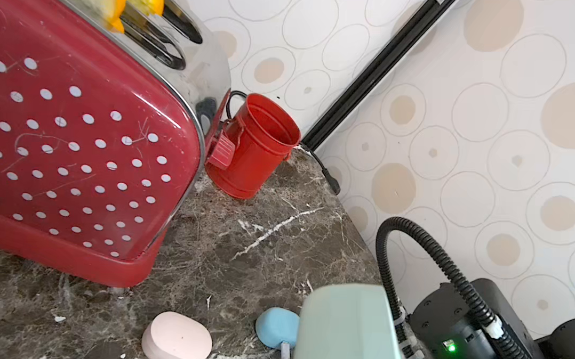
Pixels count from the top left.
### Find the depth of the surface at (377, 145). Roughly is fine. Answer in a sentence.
The distance between the lens and the surface at (377, 145) is 0.79 metres.

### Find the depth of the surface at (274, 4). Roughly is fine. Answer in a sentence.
The distance between the lens and the surface at (274, 4) is 0.58 metres.

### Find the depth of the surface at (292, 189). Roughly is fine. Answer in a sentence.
The distance between the lens and the surface at (292, 189) is 0.67 metres.

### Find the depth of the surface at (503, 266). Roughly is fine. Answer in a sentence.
The distance between the lens and the surface at (503, 266) is 0.61 metres.

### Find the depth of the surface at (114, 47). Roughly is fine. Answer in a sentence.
The distance between the lens and the surface at (114, 47) is 0.25 metres.

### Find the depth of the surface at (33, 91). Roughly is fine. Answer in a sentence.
The distance between the lens and the surface at (33, 91) is 0.25 metres.

